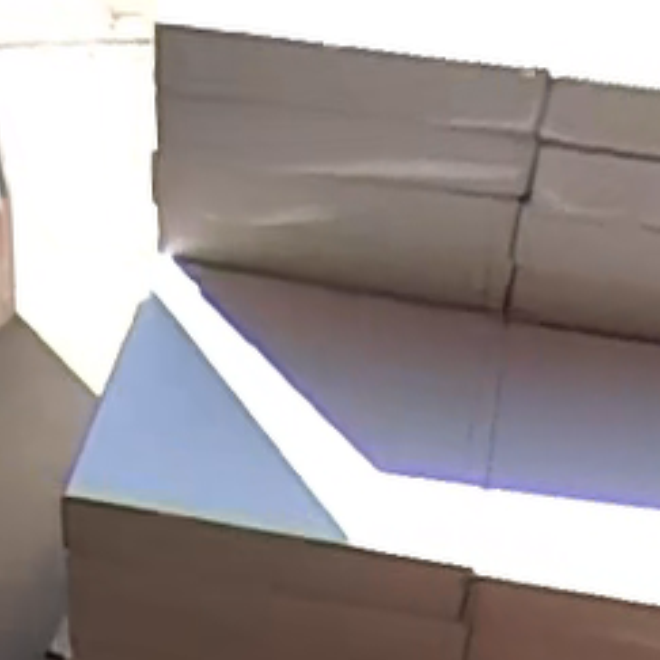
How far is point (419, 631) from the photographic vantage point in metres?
1.19

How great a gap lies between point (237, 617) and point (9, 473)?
65.1 cm

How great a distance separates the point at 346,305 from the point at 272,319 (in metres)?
0.07

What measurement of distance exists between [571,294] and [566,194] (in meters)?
0.09

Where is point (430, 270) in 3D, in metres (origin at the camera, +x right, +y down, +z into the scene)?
(0.092, -0.054, 1.458)

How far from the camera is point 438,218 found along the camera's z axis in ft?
4.63

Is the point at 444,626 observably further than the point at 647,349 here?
No

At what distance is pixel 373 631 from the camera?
3.912 feet

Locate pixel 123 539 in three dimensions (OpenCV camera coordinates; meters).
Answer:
(-0.161, 0.163, 1.207)

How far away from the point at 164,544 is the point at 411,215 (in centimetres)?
40.0

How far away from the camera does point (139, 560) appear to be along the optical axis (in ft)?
3.96

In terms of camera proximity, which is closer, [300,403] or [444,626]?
[444,626]

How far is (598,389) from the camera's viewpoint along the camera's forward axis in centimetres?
133.0

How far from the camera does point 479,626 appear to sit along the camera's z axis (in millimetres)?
1176

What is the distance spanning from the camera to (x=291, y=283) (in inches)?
56.74

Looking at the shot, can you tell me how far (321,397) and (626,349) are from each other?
0.860 ft

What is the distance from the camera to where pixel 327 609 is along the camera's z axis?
119.0 cm

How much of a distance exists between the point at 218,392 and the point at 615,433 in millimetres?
327

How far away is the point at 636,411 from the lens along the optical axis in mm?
1306

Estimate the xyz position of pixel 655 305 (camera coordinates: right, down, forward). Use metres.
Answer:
(0.275, -0.020, 1.339)
